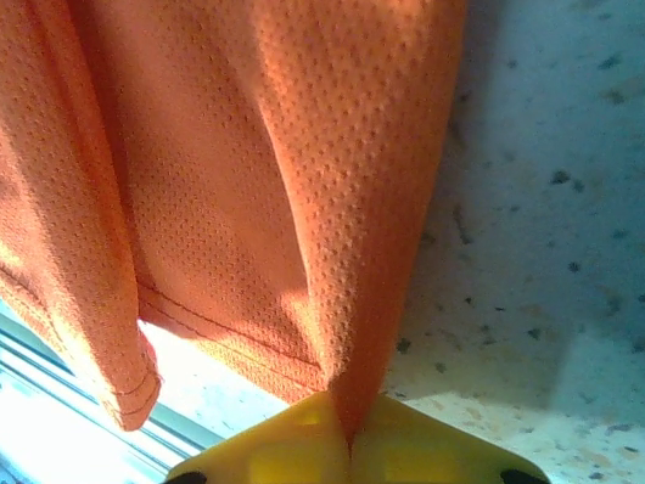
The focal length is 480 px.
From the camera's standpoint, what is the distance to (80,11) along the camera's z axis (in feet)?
0.25

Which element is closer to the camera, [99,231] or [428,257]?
[428,257]

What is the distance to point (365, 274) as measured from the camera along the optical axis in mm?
68

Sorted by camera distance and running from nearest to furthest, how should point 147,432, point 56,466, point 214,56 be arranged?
point 214,56, point 147,432, point 56,466

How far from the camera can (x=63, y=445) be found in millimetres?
351

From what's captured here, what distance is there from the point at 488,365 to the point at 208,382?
0.09 m

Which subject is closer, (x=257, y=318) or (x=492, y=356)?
(x=492, y=356)

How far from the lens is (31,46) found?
76 mm

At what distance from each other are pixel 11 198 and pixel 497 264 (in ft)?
0.36

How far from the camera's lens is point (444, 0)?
48mm

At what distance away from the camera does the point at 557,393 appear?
7.2 centimetres

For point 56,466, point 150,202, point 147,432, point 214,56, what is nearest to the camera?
point 214,56

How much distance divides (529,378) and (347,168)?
0.146ft

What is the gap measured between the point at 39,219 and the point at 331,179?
0.207ft

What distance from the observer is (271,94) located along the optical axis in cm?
6.2

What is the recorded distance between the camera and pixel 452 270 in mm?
70

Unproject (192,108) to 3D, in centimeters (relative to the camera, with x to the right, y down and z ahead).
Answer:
(-2.0, -2.0, 7.3)

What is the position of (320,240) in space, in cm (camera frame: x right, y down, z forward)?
(0.0, 0.0, 6.8)

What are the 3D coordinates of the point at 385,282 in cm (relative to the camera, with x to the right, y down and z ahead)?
(0.9, 0.6, 6.9)

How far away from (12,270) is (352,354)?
0.360 feet

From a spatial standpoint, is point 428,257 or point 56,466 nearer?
point 428,257

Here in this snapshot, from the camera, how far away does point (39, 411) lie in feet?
1.06
